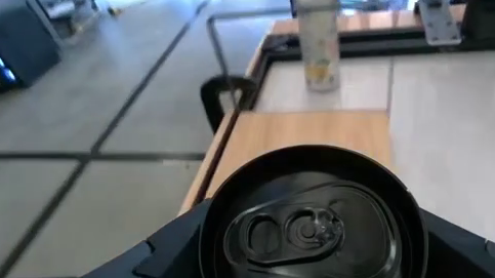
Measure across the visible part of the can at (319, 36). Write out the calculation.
Real size ≈ 5.5 cm
Edges: (299, 37), (337, 36)
Apparent size = √((337 − 299)² + (37 − 36)²) = 38 px
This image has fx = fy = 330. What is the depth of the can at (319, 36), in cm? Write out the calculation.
Depth = focal length × real size ÷ apparent size = 330 × 5.5 ÷ 38 = 47.8 cm
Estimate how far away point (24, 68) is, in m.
2.39
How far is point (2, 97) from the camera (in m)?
2.12
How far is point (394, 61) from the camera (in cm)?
58.5
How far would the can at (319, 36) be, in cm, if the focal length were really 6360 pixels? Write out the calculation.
Depth = focal length × real size ÷ apparent size = 6360 × 5.5 ÷ 38 = 920.5 cm
